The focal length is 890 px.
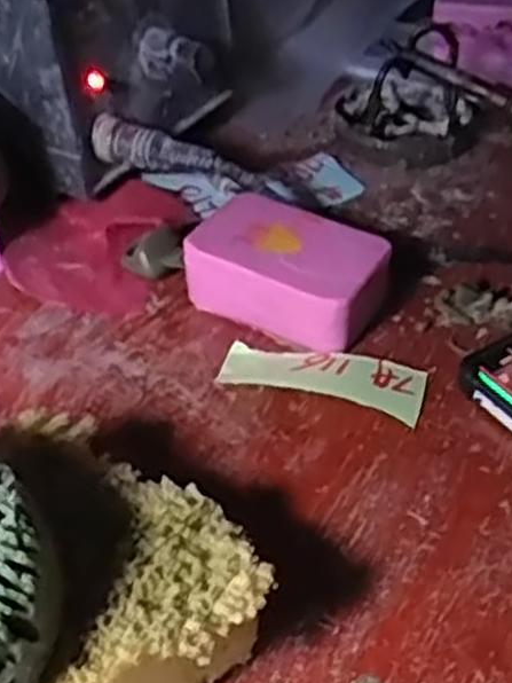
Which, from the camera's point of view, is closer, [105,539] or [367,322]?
[105,539]

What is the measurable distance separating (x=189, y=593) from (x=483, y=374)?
149mm

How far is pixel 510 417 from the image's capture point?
305 mm

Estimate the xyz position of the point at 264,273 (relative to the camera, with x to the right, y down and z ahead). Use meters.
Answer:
(0.003, -0.024, 0.334)

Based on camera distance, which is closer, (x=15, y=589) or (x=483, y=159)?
(x=15, y=589)

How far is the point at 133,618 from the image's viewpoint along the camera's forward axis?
0.671 feet

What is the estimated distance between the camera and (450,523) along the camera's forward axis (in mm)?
278

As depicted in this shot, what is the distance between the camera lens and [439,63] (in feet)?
1.422

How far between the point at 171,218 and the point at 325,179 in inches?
3.23

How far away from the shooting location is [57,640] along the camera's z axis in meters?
0.194

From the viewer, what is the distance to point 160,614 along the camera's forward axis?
20.6cm

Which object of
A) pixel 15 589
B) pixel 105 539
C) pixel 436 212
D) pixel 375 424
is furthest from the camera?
pixel 436 212

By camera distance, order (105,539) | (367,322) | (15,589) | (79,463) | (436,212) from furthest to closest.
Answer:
(436,212)
(367,322)
(79,463)
(105,539)
(15,589)

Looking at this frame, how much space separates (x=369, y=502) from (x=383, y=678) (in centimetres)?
6.5

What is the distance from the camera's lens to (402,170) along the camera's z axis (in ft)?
1.438

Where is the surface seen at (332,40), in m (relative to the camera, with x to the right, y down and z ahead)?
(0.042, -0.157, 0.514)

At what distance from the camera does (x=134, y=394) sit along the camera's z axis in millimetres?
324

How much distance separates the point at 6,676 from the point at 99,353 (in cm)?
17.7

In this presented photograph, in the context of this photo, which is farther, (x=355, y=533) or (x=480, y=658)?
(x=355, y=533)

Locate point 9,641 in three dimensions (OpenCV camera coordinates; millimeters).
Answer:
(-52, 63, 181)

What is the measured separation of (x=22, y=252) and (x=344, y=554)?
196 millimetres

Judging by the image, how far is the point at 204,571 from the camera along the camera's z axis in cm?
22.3

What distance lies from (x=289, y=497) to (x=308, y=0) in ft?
1.044
